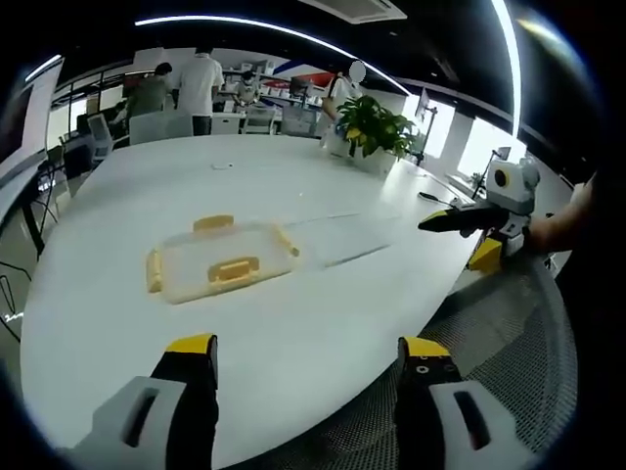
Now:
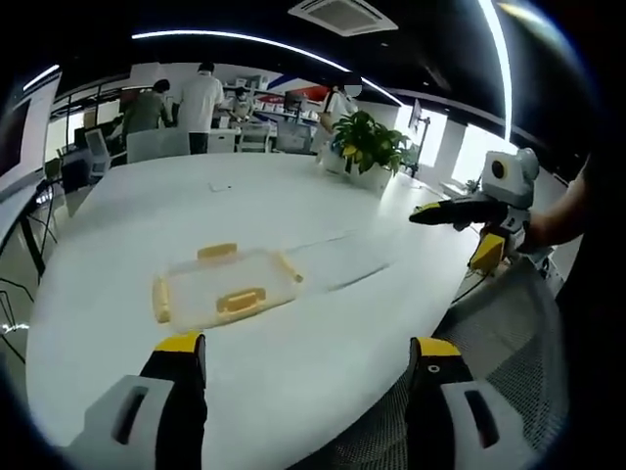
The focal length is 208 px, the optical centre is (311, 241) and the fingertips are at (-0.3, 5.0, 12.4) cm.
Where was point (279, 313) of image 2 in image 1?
[273, 285]
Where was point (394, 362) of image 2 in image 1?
[388, 347]
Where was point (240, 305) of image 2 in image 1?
[232, 275]
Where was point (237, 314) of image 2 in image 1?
[229, 284]
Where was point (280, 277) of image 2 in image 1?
[276, 250]
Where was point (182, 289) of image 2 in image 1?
[176, 260]
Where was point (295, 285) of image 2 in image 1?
[291, 258]
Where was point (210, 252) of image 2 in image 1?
[207, 223]
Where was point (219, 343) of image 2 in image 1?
[212, 314]
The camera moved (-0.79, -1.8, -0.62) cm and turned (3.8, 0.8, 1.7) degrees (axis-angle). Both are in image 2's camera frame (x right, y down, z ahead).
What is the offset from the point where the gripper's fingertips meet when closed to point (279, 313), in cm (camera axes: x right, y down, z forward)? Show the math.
Same point in image 1: (273, 285)
Lens distortion: too large to triangulate
Depth by eye: about 24.2 cm
Right of the camera: about -3.9 cm
Down from the camera: about 8.8 cm
Offset = (right, down, depth) - fingertips = (-3.9, 8.8, 24.2) - (-0.3, 5.0, 12.4) = (-3.6, 3.8, 11.8) cm
Between the fingers? no
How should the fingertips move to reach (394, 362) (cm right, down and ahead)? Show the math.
Same point in image 1: (388, 347)
Lens distortion: too large to triangulate
Depth by eye: about 20.4 cm
Right of the camera: about 10.1 cm
Down from the camera: about 14.5 cm
Offset = (right, down, depth) - fingertips = (10.1, 14.5, 20.4) - (-0.3, 5.0, 12.4) = (10.4, 9.5, 8.0) cm
Between the fingers? no
